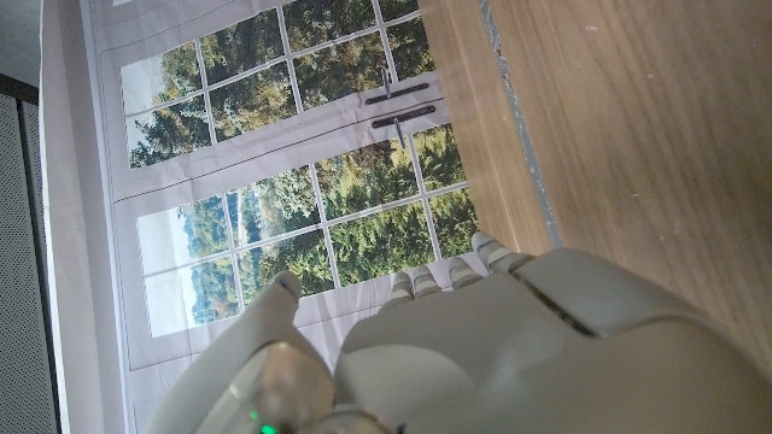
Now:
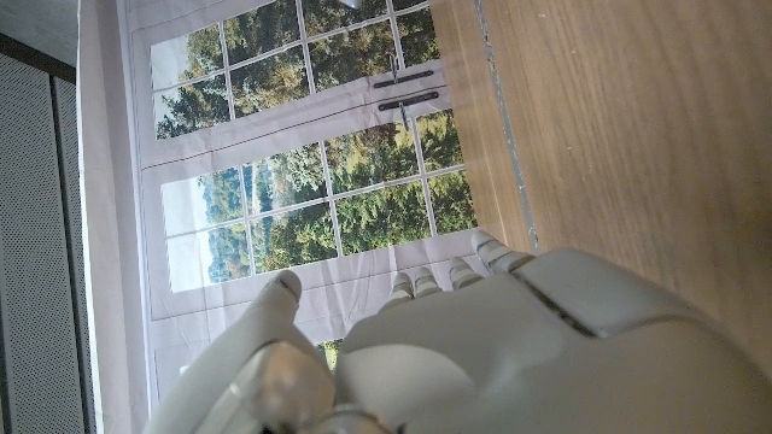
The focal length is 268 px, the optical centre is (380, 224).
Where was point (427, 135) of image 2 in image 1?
[426, 152]
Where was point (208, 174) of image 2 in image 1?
[188, 204]
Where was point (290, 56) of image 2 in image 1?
[274, 73]
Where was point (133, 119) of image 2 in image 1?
[103, 148]
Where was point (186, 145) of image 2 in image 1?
[163, 173]
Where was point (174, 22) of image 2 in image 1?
[146, 41]
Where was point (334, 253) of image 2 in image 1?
[331, 285]
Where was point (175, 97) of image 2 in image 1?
[150, 121]
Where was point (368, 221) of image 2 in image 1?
[366, 247]
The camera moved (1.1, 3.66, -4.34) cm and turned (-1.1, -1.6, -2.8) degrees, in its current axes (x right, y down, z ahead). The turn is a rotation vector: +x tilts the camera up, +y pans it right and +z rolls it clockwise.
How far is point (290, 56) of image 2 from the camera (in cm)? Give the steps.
Same point in image 1: (274, 73)
Lens distortion: small, but non-square pixels can throw off triangulation
Estimated depth ≈ 61.7 cm
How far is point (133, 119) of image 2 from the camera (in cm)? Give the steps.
Same point in image 1: (103, 148)
Lens distortion: small, but non-square pixels can throw off triangulation
Estimated depth ≈ 67.1 cm
